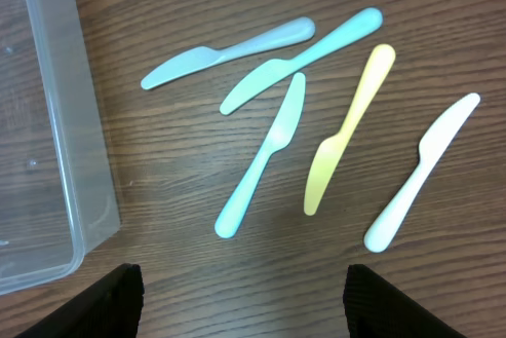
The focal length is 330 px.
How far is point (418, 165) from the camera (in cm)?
30.9
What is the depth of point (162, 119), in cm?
33.0
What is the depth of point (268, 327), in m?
0.325
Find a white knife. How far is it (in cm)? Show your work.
Position in the image: (441, 132)
Opposite edges: (369, 248), (465, 96)
Size in pixels = √((465 - 369)² + (248 - 96)²) = 180 px
Actual size ≈ 16.7 cm
Depth = focal length × actual size / size in pixels = 330 × 16.7 / 180 = 30.6 cm
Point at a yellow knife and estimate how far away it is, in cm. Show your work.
Position in the image: (382, 55)
Opposite edges: (304, 205), (387, 44)
Size in pixels = √((387 - 304)² + (205 - 44)²) = 181 px
Actual size ≈ 16.9 cm
Depth = focal length × actual size / size in pixels = 330 × 16.9 / 181 = 30.8 cm
